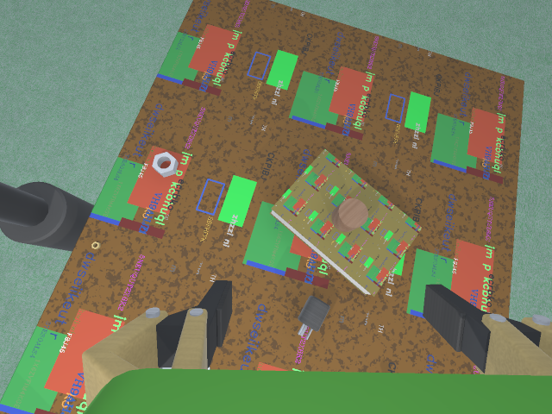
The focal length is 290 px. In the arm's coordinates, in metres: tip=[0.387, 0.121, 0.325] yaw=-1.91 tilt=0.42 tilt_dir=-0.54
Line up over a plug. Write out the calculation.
Plug: at (312, 315)
Spot straight below the gripper: (273, 286)
Offset right in the image: about 0.051 m
Offset up in the image: about -0.036 m
Image right, in the arm's axes = (cos(yaw), sin(yaw)) = (cos(-1.91), sin(-1.91)) = (-0.333, -0.943)
Image up, in the arm's axes = (-sin(yaw), cos(yaw)) = (0.943, -0.333)
Move = offset right * image right + offset up * image up = 0.051 * (-0.333, -0.943) + (-0.036) * (0.943, -0.333) = (-0.051, -0.036) m
Target = tip + move = (0.387, 0.121) + (-0.051, -0.036) = (0.336, 0.085) m
Length of the move = sqrt((-0.051)^2 + (-0.036)^2) = 0.062 m
Already lined up (within 0.02 m)? 0.062 >= 0.02, so no
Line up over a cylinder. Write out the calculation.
Cylinder: at (349, 215)
Spot straight below the gripper: (273, 286)
Offset right in the image: about 0.098 m
Offset up in the image: about 0.098 m
Image right, in the arm's axes = (cos(yaw), sin(yaw)) = (cos(-1.91), sin(-1.91)) = (-0.333, -0.943)
Image up, in the arm's axes = (-sin(yaw), cos(yaw)) = (0.943, -0.333)
Move = offset right * image right + offset up * image up = 0.098 * (-0.333, -0.943) + 0.098 * (0.943, -0.333) = (0.060, -0.125) m
Target = tip + move = (0.387, 0.121) + (0.060, -0.125) = (0.447, -0.004) m
Length of the move = sqrt(0.060^2 + (-0.125)^2) = 0.139 m
Already lined up (within 0.02 m)? 0.139 >= 0.02, so no
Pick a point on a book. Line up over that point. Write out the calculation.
Book: at (337, 247)
Spot straight below the gripper: (273, 286)
Offset right in the image: about 0.090 m
Offset up in the image: about 0.056 m
Image right, in the arm's axes = (cos(yaw), sin(yaw)) = (cos(-1.91), sin(-1.91)) = (-0.333, -0.943)
Image up, in the arm's axes = (-sin(yaw), cos(yaw)) = (0.943, -0.333)
Move = offset right * image right + offset up * image up = 0.090 * (-0.333, -0.943) + 0.056 * (0.943, -0.333) = (0.023, -0.104) m
Target = tip + move = (0.387, 0.121) + (0.023, -0.104) = (0.410, 0.017) m
Length of the move = sqrt(0.023^2 + (-0.104)^2) = 0.107 m
Already lined up (within 0.02 m)? 0.107 >= 0.02, so no
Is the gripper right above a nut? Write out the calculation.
Nut: at (161, 159)
Spot straight below the gripper: (273, 286)
Offset right in the image: about -0.181 m
Offset up in the image: about 0.191 m
Image right, in the arm's axes = (cos(yaw), sin(yaw)) = (cos(-1.91), sin(-1.91)) = (-0.333, -0.943)
Image up, in the arm's axes = (-sin(yaw), cos(yaw)) = (0.943, -0.333)
Move = offset right * image right + offset up * image up = -0.181 * (-0.333, -0.943) + 0.191 * (0.943, -0.333) = (0.240, 0.107) m
Target = tip + move = (0.387, 0.121) + (0.240, 0.107) = (0.627, 0.228) m
Length of the move = sqrt(0.240^2 + 0.107^2) = 0.263 m
Lined up (within 0.02 m)? 0.263 >= 0.02, so no
